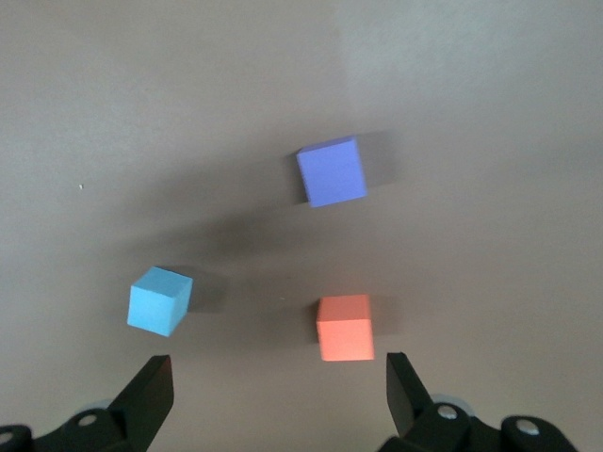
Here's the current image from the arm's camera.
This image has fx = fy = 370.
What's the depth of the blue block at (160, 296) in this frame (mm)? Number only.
467
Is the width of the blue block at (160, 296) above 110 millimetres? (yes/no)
no
